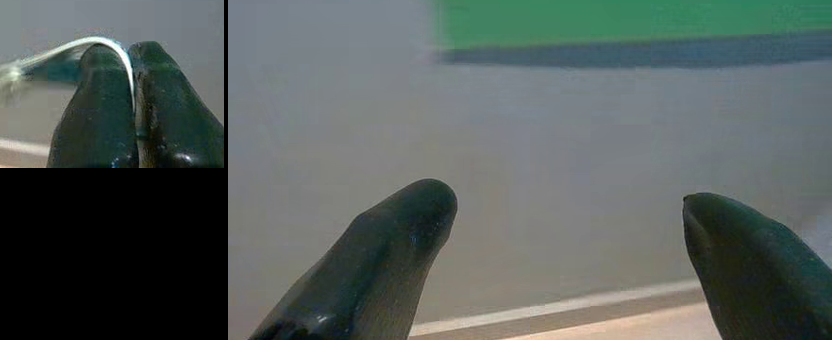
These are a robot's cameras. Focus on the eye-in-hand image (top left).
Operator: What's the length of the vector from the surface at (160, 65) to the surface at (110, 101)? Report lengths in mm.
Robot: Just about 19 mm.
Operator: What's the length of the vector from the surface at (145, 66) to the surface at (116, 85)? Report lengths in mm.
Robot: Just about 12 mm.
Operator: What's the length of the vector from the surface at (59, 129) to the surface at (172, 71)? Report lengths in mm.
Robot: Just about 29 mm.
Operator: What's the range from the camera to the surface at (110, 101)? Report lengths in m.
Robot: Its depth is about 0.068 m.
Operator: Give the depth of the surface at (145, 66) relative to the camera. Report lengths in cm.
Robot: Approximately 8.1 cm.
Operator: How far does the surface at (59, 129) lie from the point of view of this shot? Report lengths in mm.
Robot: It's about 72 mm away.
